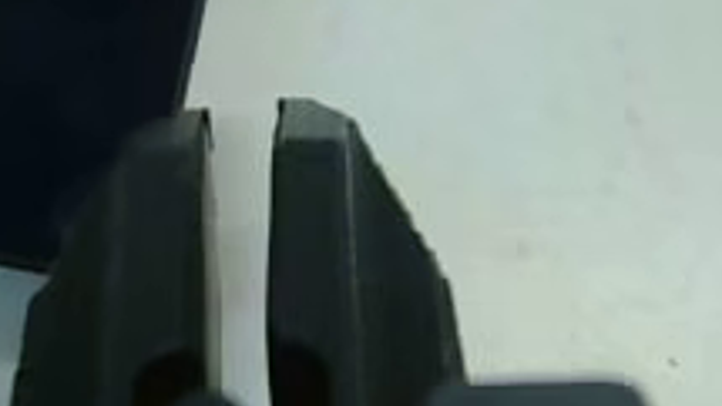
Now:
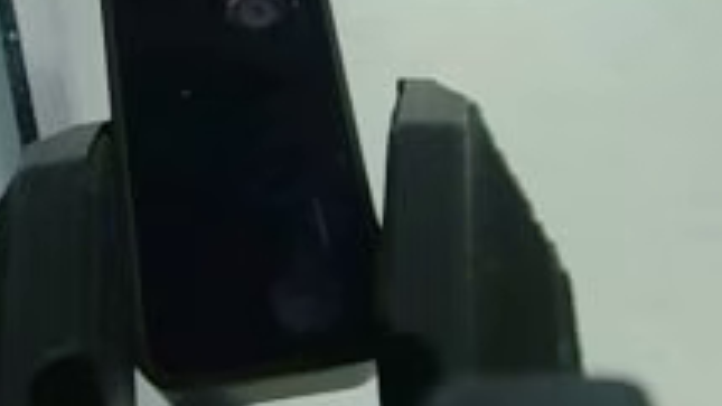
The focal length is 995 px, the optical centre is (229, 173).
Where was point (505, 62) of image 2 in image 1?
out of view
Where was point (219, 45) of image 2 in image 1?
moved
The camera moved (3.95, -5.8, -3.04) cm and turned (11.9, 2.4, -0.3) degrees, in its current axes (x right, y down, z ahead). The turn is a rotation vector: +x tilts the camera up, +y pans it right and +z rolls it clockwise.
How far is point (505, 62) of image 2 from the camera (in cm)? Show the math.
Same point in image 1: out of view, so can't triangulate
Depth by eye ≈ 20.3 cm
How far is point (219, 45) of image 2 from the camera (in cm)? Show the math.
Same point in image 1: it moved, so can't triangulate
Depth by eye ≈ 11.7 cm
